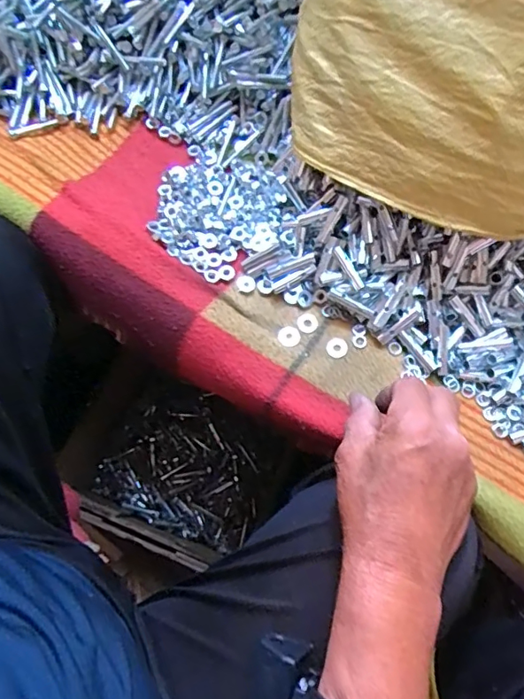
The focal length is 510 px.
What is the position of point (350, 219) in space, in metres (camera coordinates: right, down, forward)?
(0.079, -0.115, 0.447)

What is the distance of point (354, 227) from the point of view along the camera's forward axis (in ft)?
1.467

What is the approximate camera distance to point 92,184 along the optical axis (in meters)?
0.500

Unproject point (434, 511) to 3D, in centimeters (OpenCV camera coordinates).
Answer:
(10.6, 9.9, 31.4)

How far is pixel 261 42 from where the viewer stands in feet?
1.596

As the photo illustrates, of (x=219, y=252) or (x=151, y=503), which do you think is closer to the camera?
(x=219, y=252)

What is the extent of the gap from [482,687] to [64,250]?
49.8 centimetres

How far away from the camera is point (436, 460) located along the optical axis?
317 mm

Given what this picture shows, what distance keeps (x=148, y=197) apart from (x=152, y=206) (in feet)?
0.040

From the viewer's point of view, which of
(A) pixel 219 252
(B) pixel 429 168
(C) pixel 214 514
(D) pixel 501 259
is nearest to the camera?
(B) pixel 429 168

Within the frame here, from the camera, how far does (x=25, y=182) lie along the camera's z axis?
0.494m

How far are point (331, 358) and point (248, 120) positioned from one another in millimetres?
259

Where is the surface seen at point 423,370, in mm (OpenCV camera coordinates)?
(143, 18, 446)

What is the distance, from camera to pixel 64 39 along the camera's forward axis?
0.508m

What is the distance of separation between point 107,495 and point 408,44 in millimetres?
702

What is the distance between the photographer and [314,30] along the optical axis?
15.76 inches

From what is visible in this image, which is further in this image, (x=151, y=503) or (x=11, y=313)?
(x=151, y=503)

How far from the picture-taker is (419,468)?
0.314m

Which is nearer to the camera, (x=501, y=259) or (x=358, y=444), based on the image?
(x=358, y=444)

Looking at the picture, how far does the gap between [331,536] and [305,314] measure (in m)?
0.191

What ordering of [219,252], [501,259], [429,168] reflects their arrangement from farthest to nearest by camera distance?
[219,252] → [501,259] → [429,168]

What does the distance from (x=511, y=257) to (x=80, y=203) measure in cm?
38.8

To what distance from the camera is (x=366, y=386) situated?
1.458 ft
